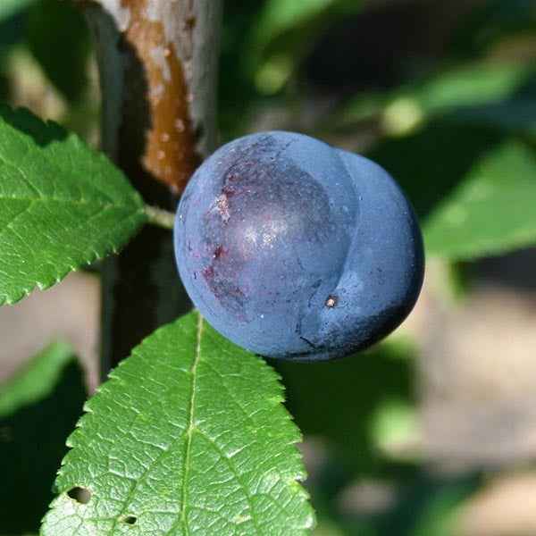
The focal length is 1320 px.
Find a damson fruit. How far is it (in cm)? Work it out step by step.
Pixel: (298, 247)
Edges: (182, 197), (416, 297)
Size in pixels = √((416 − 182)² + (297 − 197)²) = 254 px
Physical size ≈ 2.5 cm
Depth = focal length × physical size / size in pixels = 1320 × 2.5 / 254 = 13.0 cm
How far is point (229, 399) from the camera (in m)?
0.14
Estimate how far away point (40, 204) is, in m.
0.14
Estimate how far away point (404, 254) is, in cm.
13.1
